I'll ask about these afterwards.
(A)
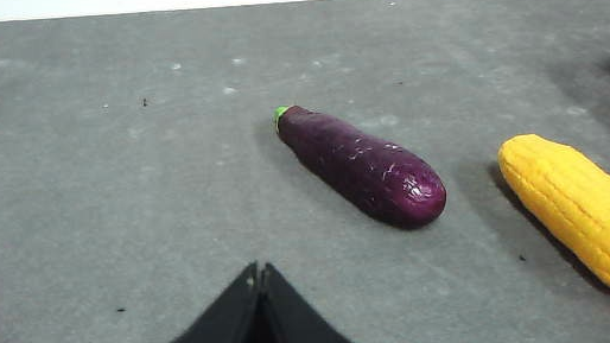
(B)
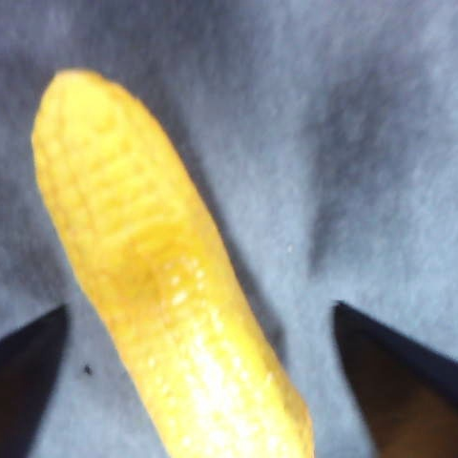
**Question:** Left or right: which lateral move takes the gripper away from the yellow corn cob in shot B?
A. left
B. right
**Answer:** B.

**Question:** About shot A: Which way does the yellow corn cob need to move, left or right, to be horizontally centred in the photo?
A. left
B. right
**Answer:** A.

